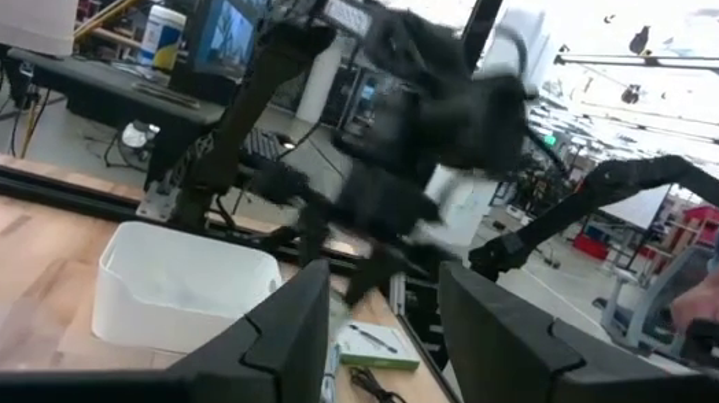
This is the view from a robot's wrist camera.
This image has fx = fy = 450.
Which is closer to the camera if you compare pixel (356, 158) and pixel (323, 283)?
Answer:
Pixel (323, 283)
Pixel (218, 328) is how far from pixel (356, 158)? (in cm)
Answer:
25 cm
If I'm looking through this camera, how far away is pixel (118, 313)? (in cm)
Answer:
44 cm
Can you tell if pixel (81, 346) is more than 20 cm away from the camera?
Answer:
Yes
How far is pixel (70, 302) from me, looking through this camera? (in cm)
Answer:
49 cm
